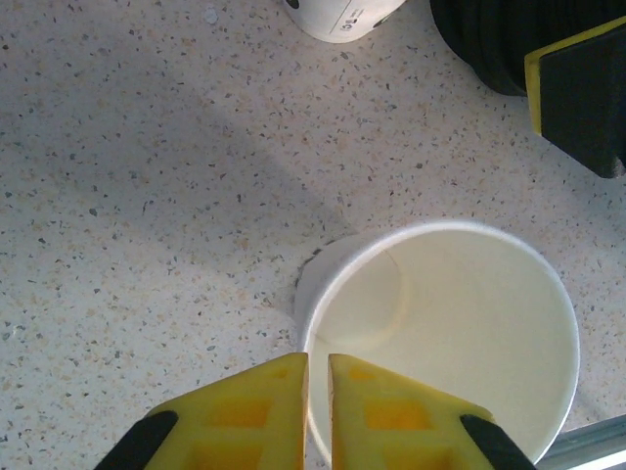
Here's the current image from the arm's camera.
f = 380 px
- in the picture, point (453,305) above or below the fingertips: above
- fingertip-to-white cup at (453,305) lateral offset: right by 57 mm
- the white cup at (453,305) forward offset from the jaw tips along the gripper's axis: 64 mm
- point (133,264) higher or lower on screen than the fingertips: higher
